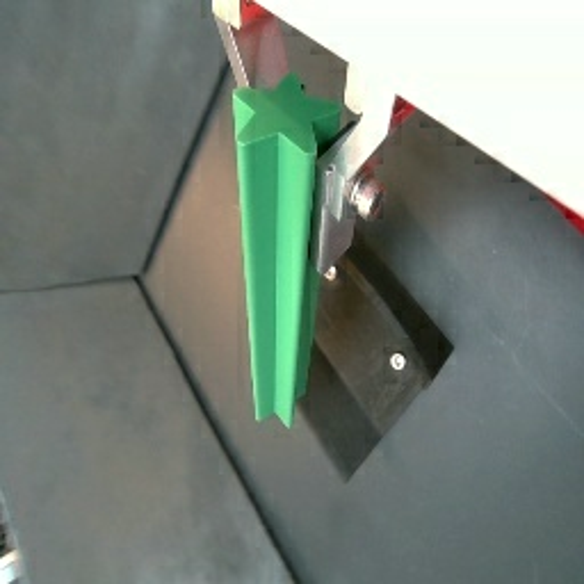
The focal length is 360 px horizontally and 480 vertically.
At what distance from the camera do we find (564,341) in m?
0.220

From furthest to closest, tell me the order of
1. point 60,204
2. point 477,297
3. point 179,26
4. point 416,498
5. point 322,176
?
point 60,204 > point 179,26 > point 416,498 > point 477,297 > point 322,176

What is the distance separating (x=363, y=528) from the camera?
30.5 centimetres

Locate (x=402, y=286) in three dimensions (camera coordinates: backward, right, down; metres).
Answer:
(-0.271, 0.089, -0.003)

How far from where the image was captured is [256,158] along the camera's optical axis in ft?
0.366

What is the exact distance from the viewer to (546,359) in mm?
226

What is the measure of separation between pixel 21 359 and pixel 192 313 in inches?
8.30

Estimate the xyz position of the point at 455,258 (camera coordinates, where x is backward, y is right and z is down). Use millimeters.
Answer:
(-252, 121, -18)

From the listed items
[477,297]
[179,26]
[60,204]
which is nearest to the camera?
[477,297]

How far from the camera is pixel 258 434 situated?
363mm

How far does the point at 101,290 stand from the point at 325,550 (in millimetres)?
349

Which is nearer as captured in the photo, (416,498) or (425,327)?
(425,327)

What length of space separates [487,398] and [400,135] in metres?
0.155

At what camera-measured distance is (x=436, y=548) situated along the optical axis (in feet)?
0.891

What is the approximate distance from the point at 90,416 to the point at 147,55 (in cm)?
29.3

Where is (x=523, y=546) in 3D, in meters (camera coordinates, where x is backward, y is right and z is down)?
(-0.239, 0.162, 0.130)

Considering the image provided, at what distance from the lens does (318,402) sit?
290 mm

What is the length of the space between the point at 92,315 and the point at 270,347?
1.156 feet

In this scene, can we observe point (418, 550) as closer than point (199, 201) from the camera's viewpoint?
Yes

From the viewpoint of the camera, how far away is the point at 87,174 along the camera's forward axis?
1.285ft

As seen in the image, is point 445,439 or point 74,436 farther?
point 74,436

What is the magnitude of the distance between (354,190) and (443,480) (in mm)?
227

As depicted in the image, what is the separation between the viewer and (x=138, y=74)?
0.350m
